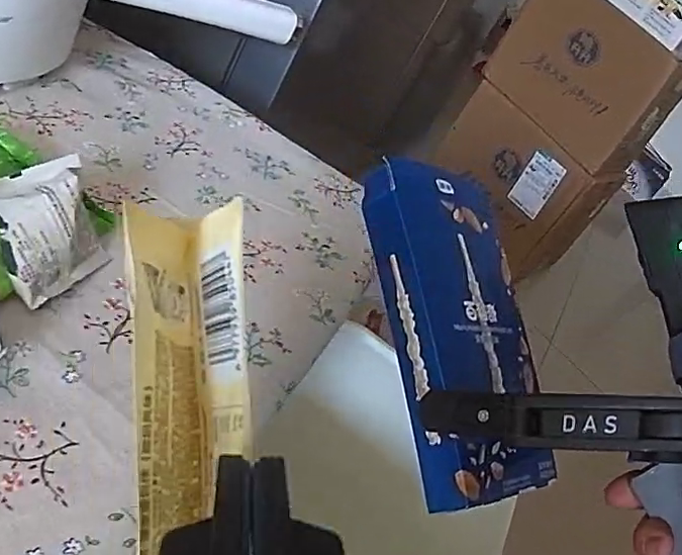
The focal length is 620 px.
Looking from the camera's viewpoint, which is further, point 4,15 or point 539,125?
point 539,125

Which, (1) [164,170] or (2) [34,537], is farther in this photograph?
(1) [164,170]

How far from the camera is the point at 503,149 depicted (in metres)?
1.237

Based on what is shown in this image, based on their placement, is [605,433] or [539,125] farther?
[539,125]

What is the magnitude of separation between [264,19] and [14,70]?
24.4 centimetres

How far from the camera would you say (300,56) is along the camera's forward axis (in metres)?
0.679

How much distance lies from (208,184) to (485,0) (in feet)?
3.008

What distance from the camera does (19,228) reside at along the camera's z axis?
31.5 centimetres

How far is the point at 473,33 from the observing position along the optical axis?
1.229m

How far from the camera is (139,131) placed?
19.31 inches

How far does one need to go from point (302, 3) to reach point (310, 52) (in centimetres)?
6.9

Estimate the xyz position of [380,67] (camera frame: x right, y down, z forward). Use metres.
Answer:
(0.067, -0.323, 0.921)

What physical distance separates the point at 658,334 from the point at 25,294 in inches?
65.87

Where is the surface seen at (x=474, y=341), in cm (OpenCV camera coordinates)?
(6.6, 3.0, 30.0)

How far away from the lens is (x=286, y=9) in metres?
0.582

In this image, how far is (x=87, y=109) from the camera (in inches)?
18.94

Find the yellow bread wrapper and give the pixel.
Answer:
(191, 349)

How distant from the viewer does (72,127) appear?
0.452 m
